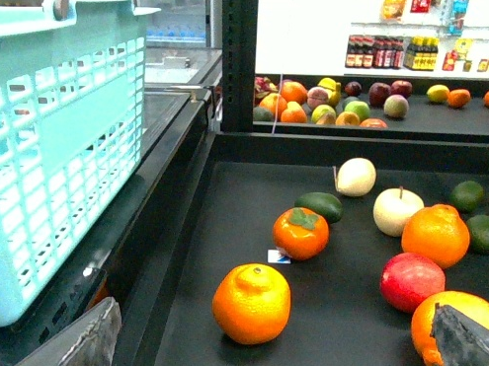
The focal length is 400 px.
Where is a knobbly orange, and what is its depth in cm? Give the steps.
Location: (252, 304)
Opposite edges: (251, 263), (251, 344)
Span in the image = 344 - 263 = 81 px
Physical span: about 9.8 cm
Distance = focal length * physical span / span in the image = 400 * 9.8 / 81 = 48.4 cm
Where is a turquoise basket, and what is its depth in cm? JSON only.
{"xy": [24, 159], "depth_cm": 26.4}
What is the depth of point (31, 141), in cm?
26.6
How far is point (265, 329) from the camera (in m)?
0.47
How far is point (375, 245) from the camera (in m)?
0.71
